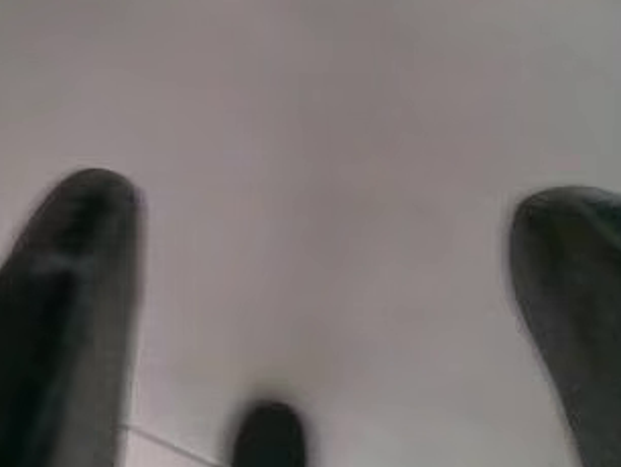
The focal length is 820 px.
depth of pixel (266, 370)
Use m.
0.617
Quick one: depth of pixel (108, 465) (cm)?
8.2
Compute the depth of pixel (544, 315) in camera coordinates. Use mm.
97
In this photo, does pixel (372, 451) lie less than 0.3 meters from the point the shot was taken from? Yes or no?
no
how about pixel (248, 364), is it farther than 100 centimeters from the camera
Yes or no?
no
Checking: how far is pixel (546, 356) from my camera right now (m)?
0.098
